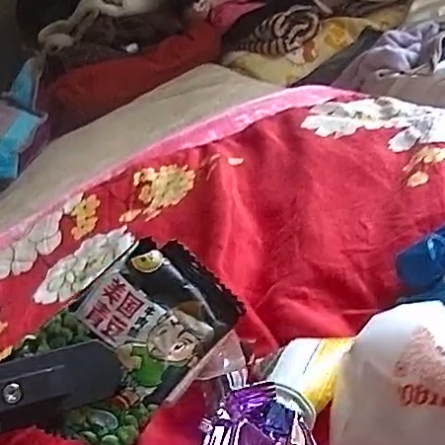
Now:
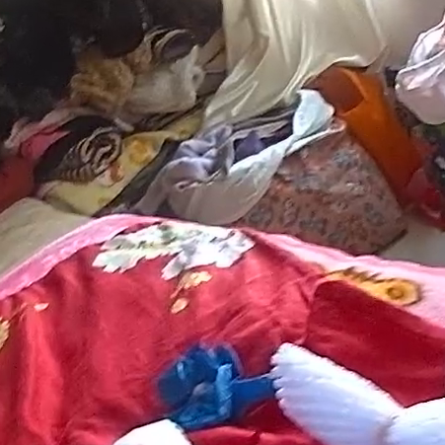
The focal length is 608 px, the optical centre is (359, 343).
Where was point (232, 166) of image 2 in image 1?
[439, 63]
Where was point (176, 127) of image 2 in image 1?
[377, 17]
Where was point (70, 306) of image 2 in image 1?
[273, 164]
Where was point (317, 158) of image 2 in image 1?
out of view
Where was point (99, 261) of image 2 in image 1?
[308, 124]
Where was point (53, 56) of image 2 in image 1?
out of view
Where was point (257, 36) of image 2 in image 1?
out of view
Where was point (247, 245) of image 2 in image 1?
out of view
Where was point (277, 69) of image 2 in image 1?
out of view
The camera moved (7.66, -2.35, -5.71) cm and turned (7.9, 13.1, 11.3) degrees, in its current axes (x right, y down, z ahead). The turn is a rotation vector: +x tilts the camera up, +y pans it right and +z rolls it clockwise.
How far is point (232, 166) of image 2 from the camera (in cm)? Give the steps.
Match in image 1: (439, 63)
Lens distortion: too large to triangulate
Depth ≈ 136.4 cm
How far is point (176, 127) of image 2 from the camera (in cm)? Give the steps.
Match in image 1: (377, 17)
Lens distortion: too large to triangulate
Depth ≈ 171.0 cm
